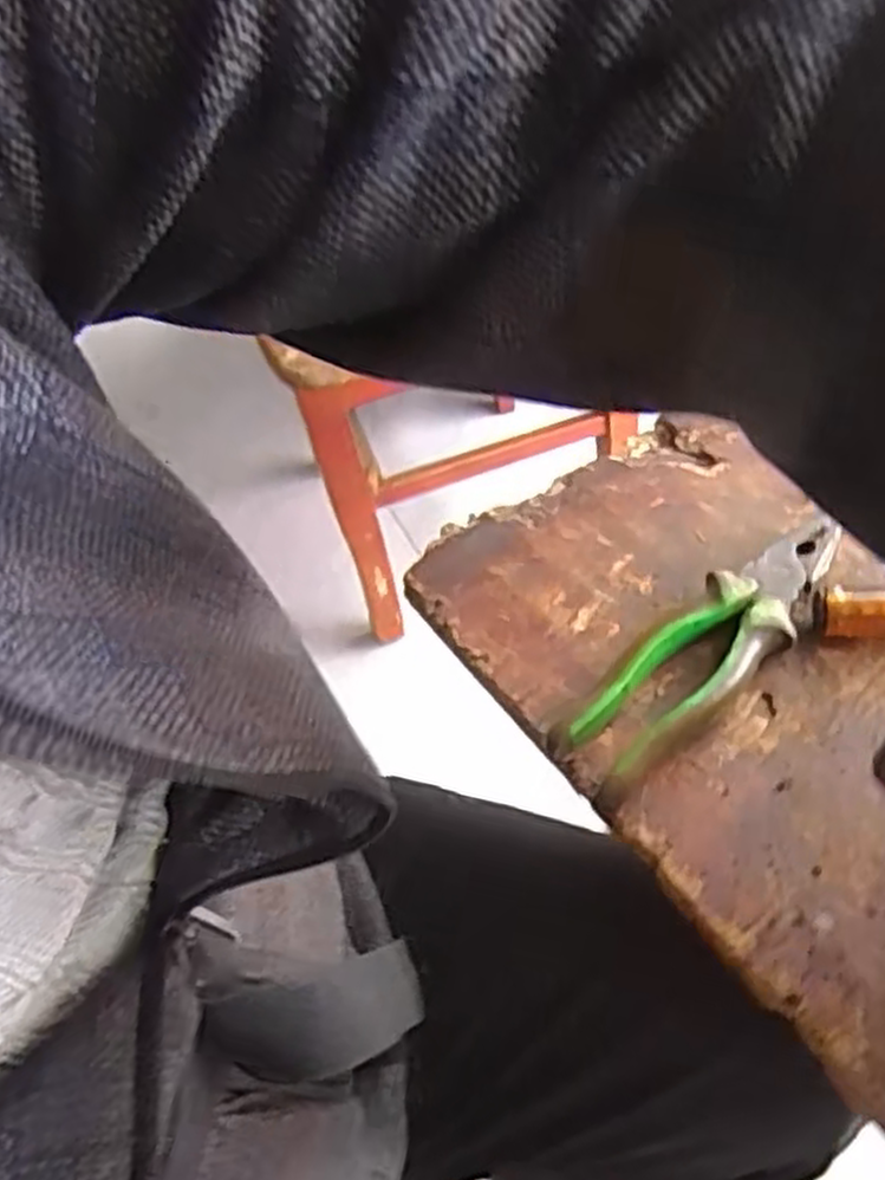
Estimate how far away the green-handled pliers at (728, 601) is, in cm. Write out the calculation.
Edges: (565, 753), (835, 523)
Actual size across the view ≈ 16.8 cm
Apparent size = √((835 − 565)² + (753 − 523)²) = 355 px
Focal length ≈ 950 px
Depth = focal length × actual size ÷ apparent size = 950 × 16.8 ÷ 355 = 45.0 cm
